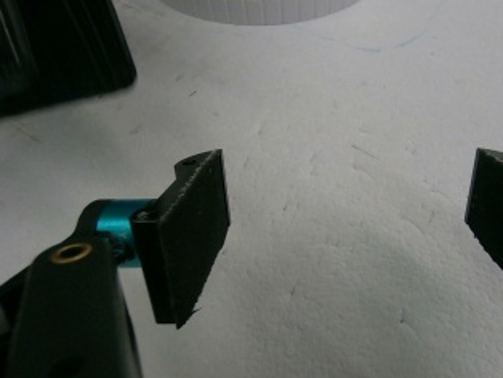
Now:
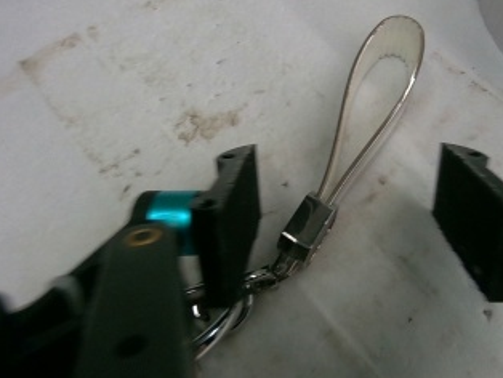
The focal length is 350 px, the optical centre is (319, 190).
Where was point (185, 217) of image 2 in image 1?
on the gripper
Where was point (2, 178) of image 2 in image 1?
out of view
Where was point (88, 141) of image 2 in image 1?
out of view
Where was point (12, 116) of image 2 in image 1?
out of view
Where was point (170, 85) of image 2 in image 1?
out of view
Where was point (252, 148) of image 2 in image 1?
on the gripper
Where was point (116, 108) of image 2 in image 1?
out of view
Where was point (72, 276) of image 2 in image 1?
on the gripper
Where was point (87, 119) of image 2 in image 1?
out of view
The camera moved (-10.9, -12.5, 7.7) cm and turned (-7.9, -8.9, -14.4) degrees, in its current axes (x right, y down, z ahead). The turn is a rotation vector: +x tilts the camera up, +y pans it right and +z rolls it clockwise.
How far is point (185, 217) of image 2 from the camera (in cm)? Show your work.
Same point in image 1: it moves with the camera, so can't triangulate
Estimated depth ~ 7.1 cm
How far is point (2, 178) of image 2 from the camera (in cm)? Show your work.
Same point in image 1: out of view, so can't triangulate
Estimated depth ~ 11.0 cm
